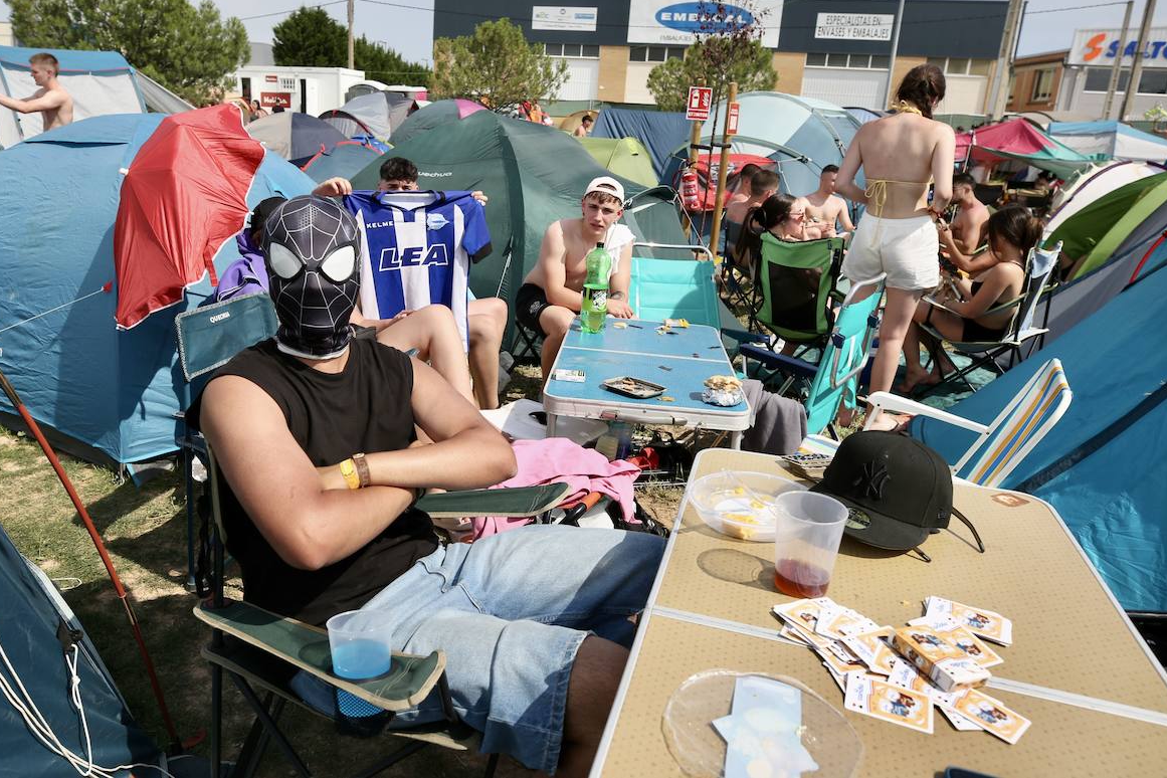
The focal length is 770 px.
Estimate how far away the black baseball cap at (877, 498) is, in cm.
163.4
